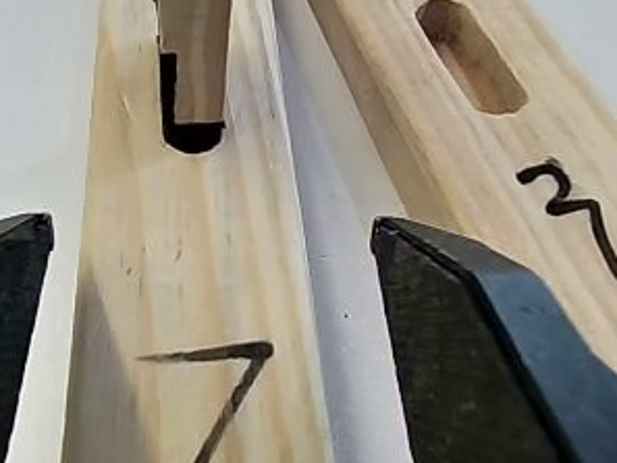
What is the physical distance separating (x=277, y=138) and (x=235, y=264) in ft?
0.088

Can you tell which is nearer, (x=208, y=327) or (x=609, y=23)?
(x=208, y=327)

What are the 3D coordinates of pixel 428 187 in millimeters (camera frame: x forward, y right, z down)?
(117, 21, -8)

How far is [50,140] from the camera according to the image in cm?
13.4

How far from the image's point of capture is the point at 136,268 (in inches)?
3.96

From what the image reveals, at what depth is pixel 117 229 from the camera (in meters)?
0.103

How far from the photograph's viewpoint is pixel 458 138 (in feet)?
0.384

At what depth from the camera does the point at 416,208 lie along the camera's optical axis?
0.126m

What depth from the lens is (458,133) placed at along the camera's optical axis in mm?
117

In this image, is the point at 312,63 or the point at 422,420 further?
the point at 312,63

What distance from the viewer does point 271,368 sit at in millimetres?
96

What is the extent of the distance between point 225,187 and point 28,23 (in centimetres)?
8.3

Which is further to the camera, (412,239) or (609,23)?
(609,23)

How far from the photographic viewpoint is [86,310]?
0.319ft

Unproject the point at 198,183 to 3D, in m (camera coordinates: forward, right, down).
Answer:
(0.109, -0.019, -0.008)

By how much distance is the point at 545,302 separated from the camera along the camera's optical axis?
7.1cm

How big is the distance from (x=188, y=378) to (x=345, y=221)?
0.052 m

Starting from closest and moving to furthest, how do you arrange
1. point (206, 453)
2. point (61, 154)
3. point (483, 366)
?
point (483, 366) < point (206, 453) < point (61, 154)

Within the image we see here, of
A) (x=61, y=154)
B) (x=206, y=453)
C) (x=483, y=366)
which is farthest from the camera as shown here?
(x=61, y=154)

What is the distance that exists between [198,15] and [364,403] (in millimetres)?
71

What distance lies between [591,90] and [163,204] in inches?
3.29

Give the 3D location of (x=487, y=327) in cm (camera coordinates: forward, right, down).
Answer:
(6.8, 1.8, 1.0)
